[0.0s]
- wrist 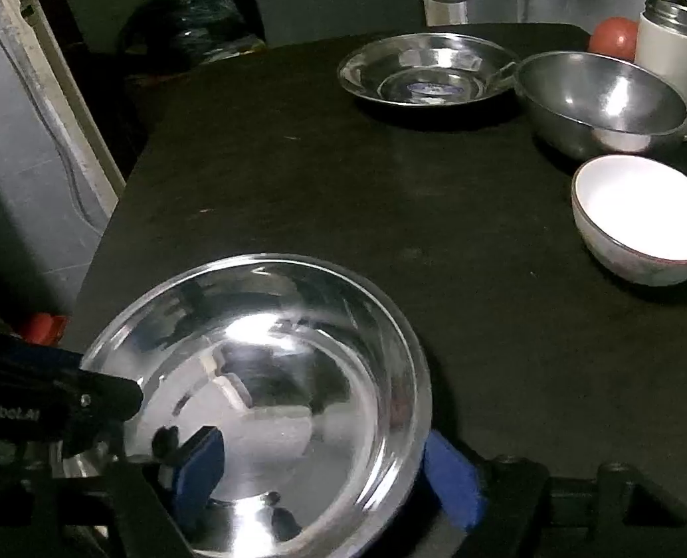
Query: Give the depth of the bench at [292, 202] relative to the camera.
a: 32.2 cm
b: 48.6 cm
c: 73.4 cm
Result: a
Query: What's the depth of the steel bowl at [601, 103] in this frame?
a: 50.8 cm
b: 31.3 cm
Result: b
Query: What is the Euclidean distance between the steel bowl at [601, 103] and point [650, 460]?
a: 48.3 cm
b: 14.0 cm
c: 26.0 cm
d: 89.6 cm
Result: c
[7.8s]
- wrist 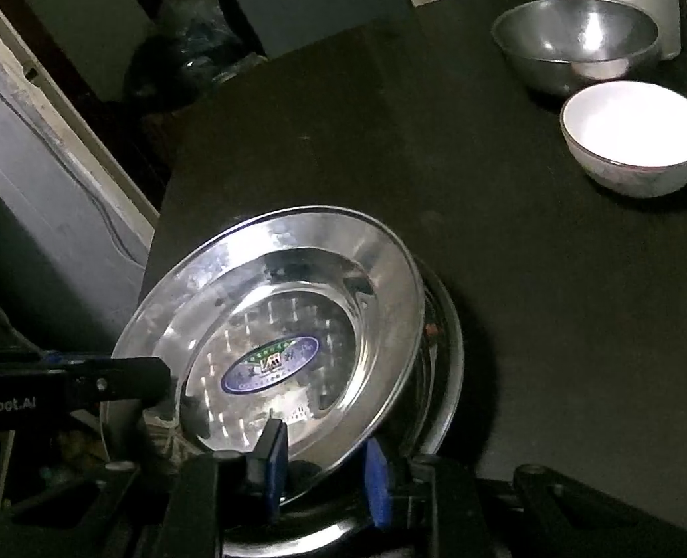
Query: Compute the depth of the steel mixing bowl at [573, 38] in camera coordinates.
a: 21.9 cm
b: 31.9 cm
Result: b
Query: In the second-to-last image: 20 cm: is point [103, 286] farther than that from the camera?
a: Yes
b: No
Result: a
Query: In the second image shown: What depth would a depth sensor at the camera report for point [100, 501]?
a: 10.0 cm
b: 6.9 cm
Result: b
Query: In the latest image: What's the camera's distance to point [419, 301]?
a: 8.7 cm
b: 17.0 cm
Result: b
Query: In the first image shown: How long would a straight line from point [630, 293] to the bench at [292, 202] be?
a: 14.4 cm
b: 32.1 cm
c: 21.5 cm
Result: c
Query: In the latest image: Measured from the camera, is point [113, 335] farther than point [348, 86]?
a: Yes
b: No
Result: a
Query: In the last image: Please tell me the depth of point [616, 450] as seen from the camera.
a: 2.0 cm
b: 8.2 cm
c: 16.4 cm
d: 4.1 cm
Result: c
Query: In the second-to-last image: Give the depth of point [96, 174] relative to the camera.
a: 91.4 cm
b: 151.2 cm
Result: a
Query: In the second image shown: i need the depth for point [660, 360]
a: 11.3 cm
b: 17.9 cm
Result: b
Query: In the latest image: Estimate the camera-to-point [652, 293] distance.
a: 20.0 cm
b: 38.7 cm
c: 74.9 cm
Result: a
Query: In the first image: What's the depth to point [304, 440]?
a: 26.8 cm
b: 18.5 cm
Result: b
